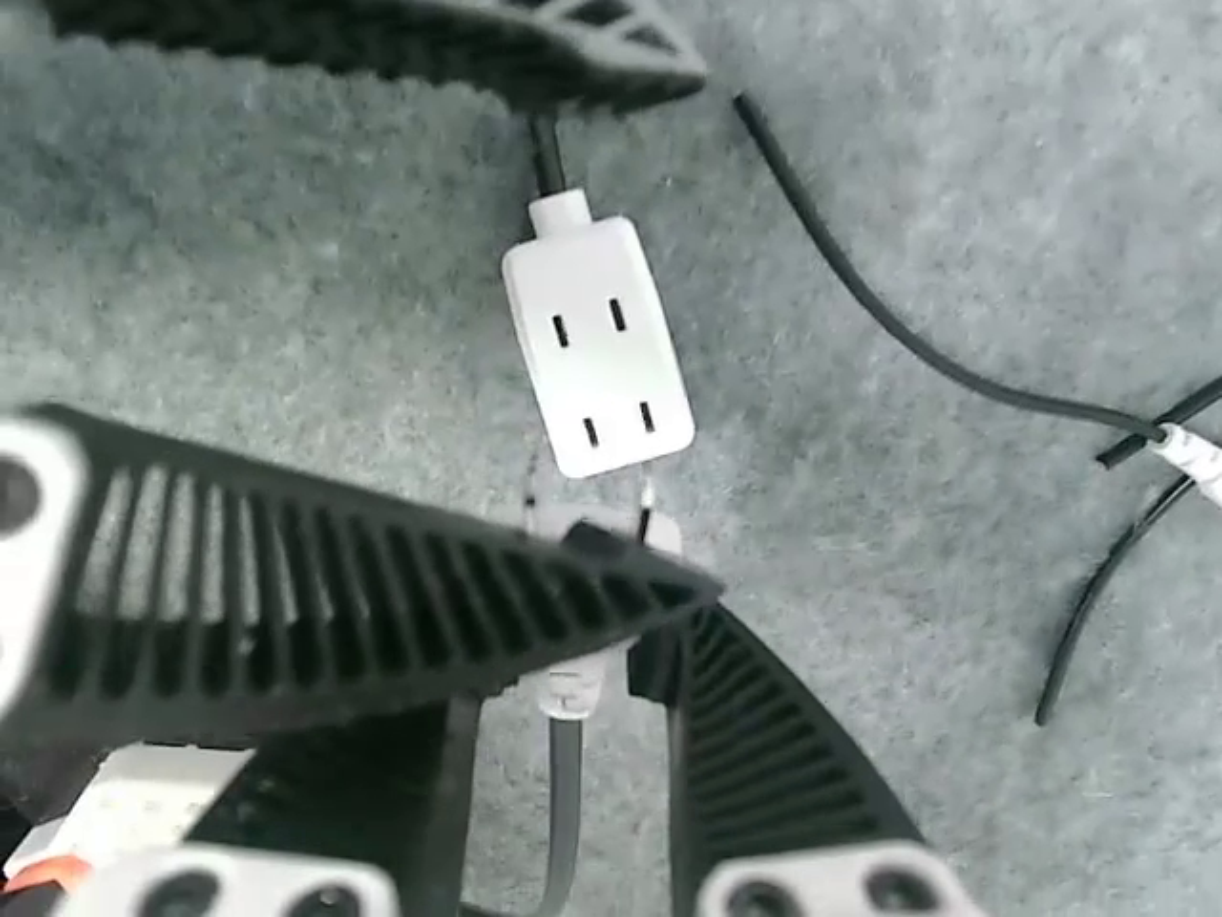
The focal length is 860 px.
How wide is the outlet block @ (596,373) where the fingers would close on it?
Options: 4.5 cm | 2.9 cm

2.9 cm

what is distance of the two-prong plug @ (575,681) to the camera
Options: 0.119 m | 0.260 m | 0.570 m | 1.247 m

0.119 m

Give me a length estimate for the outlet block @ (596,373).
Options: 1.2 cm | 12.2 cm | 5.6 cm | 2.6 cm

5.6 cm

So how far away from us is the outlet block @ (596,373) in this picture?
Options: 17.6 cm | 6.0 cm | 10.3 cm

17.6 cm

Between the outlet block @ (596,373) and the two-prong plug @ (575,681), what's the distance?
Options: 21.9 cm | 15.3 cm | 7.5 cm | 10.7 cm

7.5 cm

